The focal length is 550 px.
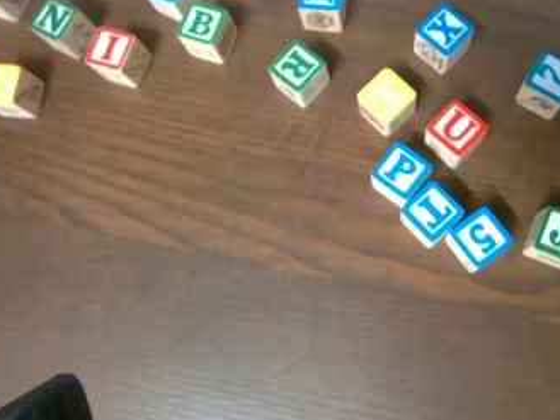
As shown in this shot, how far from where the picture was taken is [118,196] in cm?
42.5

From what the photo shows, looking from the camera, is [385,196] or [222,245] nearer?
[385,196]

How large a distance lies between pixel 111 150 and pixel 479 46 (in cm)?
28.5

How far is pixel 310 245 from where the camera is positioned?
0.39 m

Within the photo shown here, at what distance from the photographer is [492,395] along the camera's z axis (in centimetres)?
34.4

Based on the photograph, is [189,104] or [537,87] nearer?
[537,87]

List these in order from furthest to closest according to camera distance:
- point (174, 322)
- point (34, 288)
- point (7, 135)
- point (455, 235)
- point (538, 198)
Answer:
1. point (7, 135)
2. point (34, 288)
3. point (174, 322)
4. point (538, 198)
5. point (455, 235)

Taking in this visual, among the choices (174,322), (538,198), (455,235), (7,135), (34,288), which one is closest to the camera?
(455,235)

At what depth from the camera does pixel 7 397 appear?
16.16 inches

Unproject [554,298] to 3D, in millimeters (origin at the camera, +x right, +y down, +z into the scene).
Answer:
(183, 59, 347)

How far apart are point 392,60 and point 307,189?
116mm

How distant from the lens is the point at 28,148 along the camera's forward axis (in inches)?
17.61

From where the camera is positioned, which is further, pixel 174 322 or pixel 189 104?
pixel 189 104

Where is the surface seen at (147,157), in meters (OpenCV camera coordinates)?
(-0.096, -0.039, 0.426)

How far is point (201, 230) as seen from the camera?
40.6 centimetres

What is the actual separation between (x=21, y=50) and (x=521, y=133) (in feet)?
1.29

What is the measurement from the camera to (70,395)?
0.10m

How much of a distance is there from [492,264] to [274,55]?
22.3cm

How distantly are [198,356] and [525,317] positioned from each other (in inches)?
8.75

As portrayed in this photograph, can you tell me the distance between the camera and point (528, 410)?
0.34m

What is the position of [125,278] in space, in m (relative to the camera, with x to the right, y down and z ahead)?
(-0.108, 0.048, 0.411)

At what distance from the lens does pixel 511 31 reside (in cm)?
39.0

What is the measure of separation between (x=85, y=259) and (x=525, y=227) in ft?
1.02
